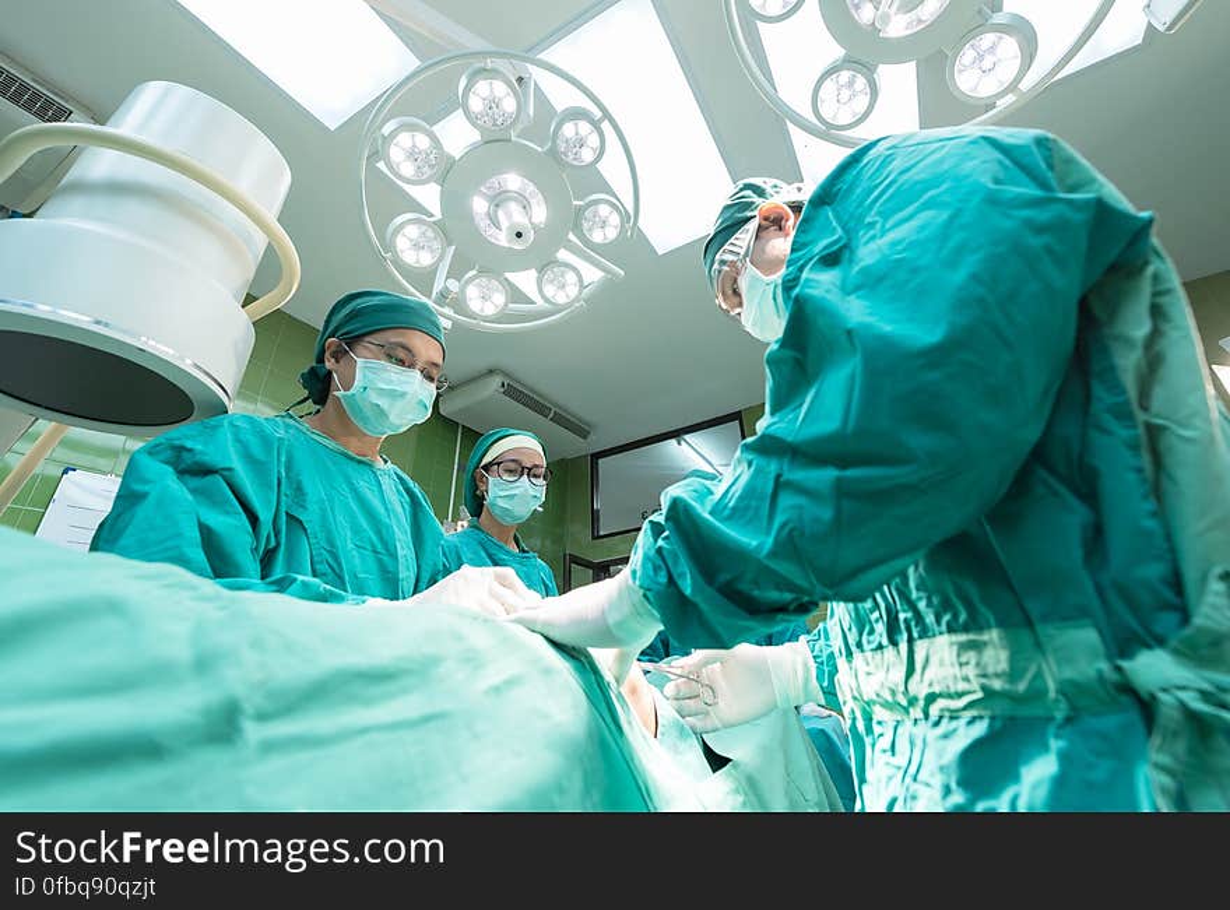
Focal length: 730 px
The eyeglasses seen at (737, 263) lies at a distance from the green surgical cap seen at (365, 323) of about 0.72 m.
The wall-mounted monitor seen at (656, 470) lies at a distance from the white surgical glove seen at (474, 591) of about 3.14 m.
The spot at pixel (1223, 130) lies at a distance from the spot at pixel (194, 39) of about 2.67 m.
The spot at pixel (909, 14) lies at a distance from the spot at pixel (601, 463) of about 2.92 m.
The eyeglasses seen at (737, 263) sits 1.04 m from the camera.
Seen from the camera, of the wall-mounted monitor seen at (656, 470) and the green surgical cap seen at (365, 323) the further one is the wall-mounted monitor.
The estimated depth of the white surgical glove seen at (474, 591) from the camera is 0.91 m.
